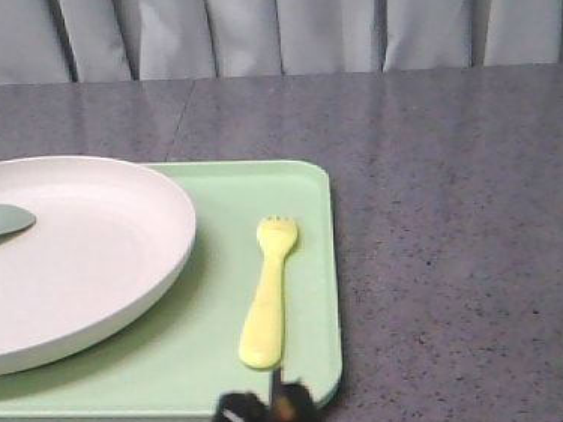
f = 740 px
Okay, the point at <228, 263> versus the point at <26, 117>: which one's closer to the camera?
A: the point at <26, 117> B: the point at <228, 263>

B

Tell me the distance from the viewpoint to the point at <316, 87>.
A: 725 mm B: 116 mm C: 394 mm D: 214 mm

A

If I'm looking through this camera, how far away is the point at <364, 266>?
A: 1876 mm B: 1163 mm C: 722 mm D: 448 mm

D

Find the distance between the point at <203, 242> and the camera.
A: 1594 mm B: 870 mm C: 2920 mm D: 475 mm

D

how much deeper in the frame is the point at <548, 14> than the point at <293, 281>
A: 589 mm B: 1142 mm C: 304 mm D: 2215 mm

C

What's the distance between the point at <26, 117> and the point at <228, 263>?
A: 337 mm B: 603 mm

A

